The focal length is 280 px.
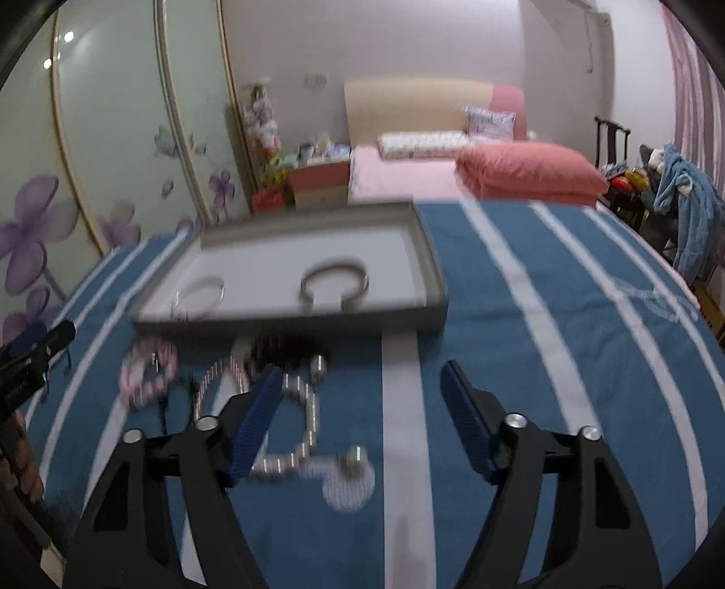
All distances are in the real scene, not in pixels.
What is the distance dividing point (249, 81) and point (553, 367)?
250.7cm

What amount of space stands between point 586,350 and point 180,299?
1.436ft

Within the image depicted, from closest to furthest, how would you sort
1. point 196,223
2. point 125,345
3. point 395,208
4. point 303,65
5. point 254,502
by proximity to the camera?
point 254,502 < point 125,345 < point 395,208 < point 196,223 < point 303,65

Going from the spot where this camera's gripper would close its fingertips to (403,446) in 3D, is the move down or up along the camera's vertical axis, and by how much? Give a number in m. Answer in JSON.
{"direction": "down", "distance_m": 0.059}

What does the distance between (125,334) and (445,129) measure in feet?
7.46

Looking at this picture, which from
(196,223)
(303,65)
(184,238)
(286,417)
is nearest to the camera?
(286,417)

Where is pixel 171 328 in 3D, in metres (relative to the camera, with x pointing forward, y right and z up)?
(0.223, -0.185, -0.033)

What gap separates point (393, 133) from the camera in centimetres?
187.7

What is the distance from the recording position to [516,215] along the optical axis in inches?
14.71

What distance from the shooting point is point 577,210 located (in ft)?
1.28

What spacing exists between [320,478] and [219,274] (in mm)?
277

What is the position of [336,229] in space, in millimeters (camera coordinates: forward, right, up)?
(368, -34, 87)

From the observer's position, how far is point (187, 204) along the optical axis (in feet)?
4.38

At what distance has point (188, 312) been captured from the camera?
0.896ft

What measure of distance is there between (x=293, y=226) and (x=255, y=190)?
85.17 inches

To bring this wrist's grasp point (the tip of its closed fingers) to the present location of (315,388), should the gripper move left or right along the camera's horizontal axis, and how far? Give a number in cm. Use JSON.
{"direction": "left", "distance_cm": 3.5}

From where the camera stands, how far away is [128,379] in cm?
20.5

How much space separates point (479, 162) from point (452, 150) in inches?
24.08

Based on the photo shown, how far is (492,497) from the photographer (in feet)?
0.39

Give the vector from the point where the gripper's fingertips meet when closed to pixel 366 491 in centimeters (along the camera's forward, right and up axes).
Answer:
(0.7, 0.1, -8.0)

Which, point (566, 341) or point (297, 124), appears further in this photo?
point (297, 124)

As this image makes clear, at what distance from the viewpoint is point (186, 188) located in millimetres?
1310

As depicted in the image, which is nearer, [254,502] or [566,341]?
[254,502]

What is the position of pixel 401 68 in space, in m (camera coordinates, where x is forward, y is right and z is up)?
(1.601, 0.298, 1.724)

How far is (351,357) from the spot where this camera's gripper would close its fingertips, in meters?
0.09

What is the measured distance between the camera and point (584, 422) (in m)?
0.14
